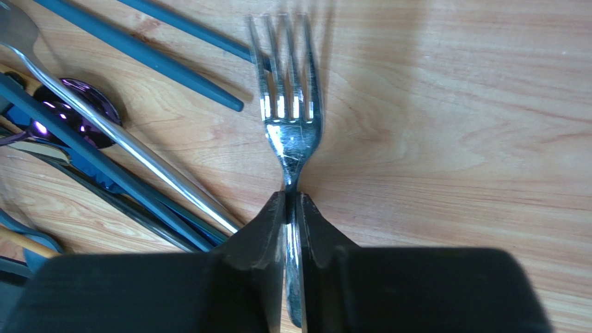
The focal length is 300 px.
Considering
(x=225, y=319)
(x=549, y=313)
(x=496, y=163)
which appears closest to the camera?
(x=225, y=319)

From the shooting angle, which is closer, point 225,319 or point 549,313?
point 225,319

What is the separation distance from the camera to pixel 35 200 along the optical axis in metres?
0.213

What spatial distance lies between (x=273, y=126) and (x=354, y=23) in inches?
2.00

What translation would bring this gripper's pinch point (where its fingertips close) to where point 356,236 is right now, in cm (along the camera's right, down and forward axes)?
(3.4, 2.0, 0.5)

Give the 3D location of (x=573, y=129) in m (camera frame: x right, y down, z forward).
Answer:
(0.101, -0.013, 0.106)

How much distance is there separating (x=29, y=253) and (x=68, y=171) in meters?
0.103

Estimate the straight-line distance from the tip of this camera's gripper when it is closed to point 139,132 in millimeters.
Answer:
87

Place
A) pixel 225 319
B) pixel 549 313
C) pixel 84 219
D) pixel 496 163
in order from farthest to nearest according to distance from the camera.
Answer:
pixel 84 219, pixel 549 313, pixel 496 163, pixel 225 319

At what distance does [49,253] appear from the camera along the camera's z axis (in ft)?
0.718

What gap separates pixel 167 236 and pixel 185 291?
166 millimetres

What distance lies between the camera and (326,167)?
13.9 centimetres

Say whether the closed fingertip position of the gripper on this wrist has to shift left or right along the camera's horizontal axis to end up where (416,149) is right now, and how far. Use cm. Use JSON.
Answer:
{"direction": "right", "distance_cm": 5.3}

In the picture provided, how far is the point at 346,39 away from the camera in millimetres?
110

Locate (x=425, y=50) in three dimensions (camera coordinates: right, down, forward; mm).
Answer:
(48, -41, 105)

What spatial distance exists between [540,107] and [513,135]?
12 mm

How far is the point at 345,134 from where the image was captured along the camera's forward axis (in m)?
0.129

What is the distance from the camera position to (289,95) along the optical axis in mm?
123

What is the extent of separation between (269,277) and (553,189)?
0.123 metres

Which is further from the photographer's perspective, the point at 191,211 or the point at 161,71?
the point at 191,211

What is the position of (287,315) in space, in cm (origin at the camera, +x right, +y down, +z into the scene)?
(-0.3, 10.2, 20.1)

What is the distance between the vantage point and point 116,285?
0.032 meters

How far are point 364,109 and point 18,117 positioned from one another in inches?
7.64

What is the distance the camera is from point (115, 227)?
203mm

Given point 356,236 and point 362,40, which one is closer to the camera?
point 362,40

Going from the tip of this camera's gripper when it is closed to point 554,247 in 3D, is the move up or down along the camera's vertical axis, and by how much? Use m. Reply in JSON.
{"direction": "down", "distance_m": 0.019}

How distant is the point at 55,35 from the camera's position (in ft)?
0.462
